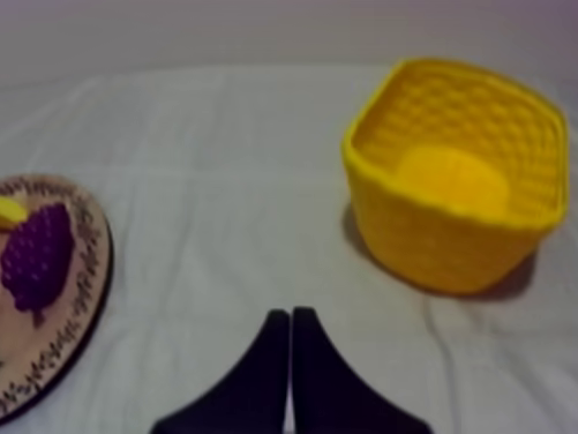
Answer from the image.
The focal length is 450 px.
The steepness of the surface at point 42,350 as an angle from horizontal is 8 deg.
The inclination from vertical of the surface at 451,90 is 8 deg.
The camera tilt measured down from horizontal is 48 deg.
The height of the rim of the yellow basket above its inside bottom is 0.10 metres.
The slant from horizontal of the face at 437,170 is 3 deg.
